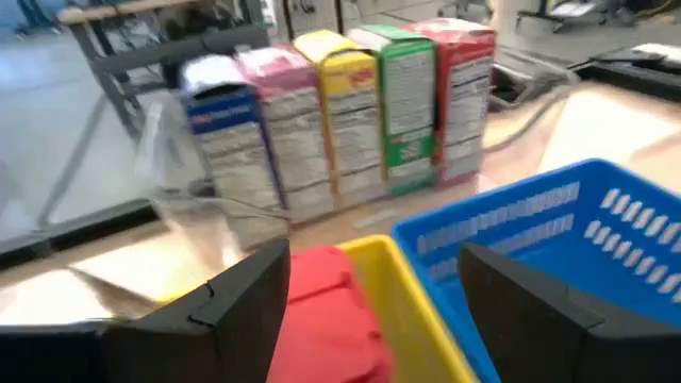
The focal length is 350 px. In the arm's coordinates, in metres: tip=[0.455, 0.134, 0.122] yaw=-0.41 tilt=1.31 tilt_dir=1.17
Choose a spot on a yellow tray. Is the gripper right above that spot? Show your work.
Yellow tray: pixel (410, 318)
Where the gripper would land: (372, 305)
Error right in the image ≈ 0.021 m
Error up in the image ≈ 0.020 m, ignoring height (the point only appears below the landing spot because of the viewpoint)
Image right, in the arm's axes = (cos(yaw), sin(yaw)) = (cos(-0.41), sin(-0.41)) = (0.917, -0.399)
Image up, in the arm's axes = (-sin(yaw), cos(yaw)) = (0.399, 0.917)
Move = error right · image right + error up · image up = 0.021 · (0.917, -0.399) + 0.020 · (0.399, 0.917) = (0.027, 0.010) m
Target = tip + move = (0.455, 0.134) + (0.027, 0.010) = (0.482, 0.144) m
Distance to move = √(0.027² + 0.010²) = 0.029 m
Lined up (within 0.02 m)? 0.029 ≥ 0.02, so no
